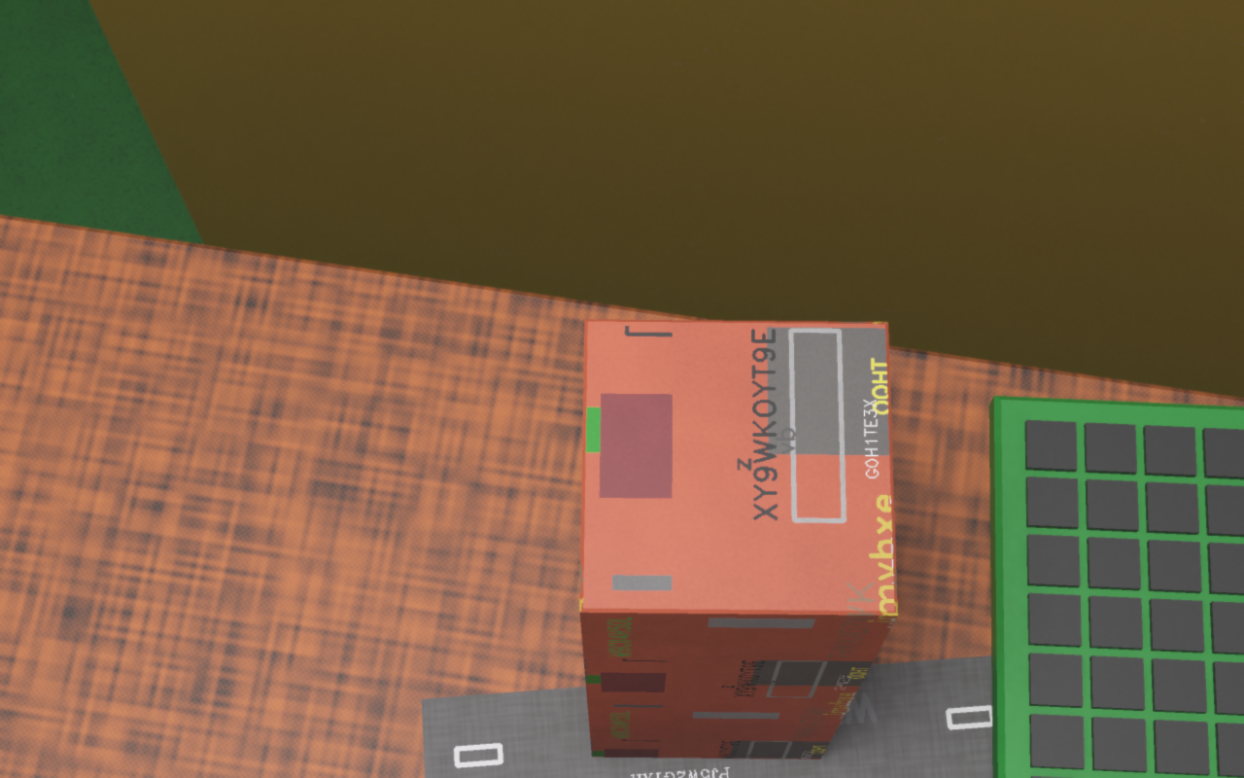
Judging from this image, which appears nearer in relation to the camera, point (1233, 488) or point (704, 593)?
point (704, 593)

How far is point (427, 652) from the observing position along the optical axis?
680mm

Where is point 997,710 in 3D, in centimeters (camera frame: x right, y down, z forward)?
(11.6, 9.9, 66.1)

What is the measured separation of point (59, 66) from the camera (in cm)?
144.3

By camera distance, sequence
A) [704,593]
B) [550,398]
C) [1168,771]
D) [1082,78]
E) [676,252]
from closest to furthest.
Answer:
[704,593]
[1168,771]
[550,398]
[1082,78]
[676,252]

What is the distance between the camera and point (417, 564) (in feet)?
2.261

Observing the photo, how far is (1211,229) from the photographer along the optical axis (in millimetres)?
1054

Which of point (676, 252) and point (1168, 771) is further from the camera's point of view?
point (676, 252)

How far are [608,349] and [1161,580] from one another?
25.1cm

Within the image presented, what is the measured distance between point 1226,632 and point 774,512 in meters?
0.239

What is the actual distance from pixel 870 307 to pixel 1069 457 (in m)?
0.542

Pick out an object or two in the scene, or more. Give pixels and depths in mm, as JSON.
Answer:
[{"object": "box", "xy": [733, 533], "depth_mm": 485}]

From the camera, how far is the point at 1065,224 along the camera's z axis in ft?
3.527

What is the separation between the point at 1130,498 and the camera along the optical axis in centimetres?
67.8

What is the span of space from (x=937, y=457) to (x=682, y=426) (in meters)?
0.226

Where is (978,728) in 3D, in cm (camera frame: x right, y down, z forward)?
(11.2, 10.7, 67.1)

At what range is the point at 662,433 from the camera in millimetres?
493

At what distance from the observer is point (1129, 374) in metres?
1.254
